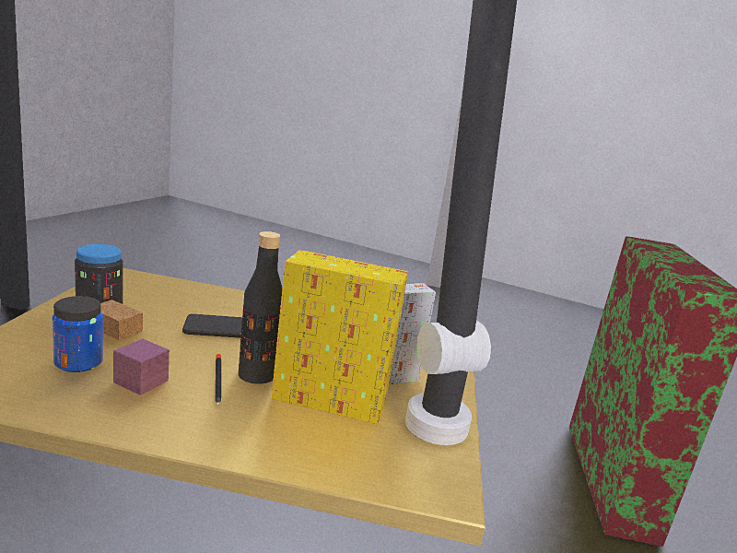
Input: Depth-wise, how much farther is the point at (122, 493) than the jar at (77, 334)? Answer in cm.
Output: 74.7 cm
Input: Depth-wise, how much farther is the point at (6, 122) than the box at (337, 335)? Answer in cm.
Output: 143.1 cm
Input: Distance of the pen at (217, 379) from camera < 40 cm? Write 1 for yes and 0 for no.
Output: 0
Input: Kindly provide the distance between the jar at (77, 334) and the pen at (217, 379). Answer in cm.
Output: 20.7 cm
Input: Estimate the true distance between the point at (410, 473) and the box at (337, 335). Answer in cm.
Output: 20.6 cm
